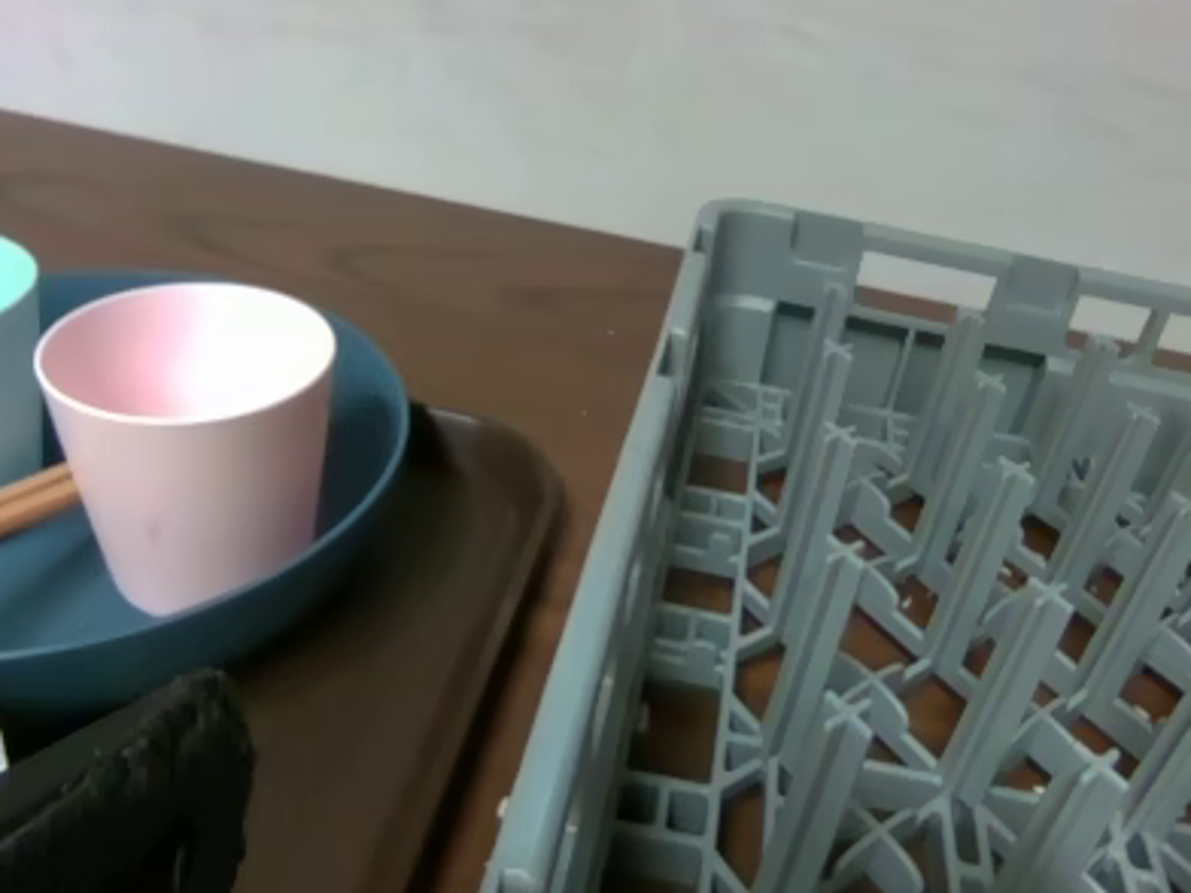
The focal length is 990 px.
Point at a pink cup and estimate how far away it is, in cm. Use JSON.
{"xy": [183, 366], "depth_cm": 30.3}
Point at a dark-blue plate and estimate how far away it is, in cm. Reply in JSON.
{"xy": [16, 624], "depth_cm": 28.3}
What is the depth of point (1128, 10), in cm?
51.9
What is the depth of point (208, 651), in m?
0.261
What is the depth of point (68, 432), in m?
0.249
